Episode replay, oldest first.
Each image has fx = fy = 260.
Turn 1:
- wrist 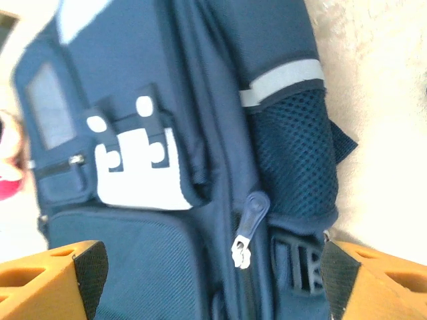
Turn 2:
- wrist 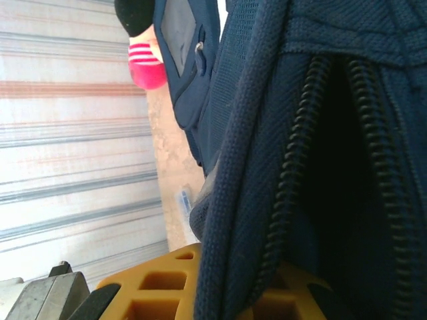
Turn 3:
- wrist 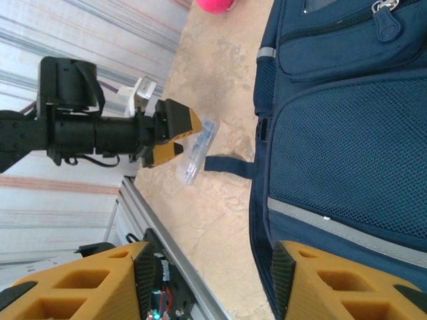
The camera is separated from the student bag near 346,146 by 0.184 metres.
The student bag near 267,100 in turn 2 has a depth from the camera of 0.056 metres.
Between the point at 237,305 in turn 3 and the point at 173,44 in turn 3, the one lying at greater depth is the point at 173,44 in turn 3.
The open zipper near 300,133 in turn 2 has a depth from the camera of 0.054 metres.
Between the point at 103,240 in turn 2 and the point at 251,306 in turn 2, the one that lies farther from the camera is the point at 103,240 in turn 2.
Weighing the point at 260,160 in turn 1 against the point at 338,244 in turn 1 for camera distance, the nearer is the point at 338,244 in turn 1.
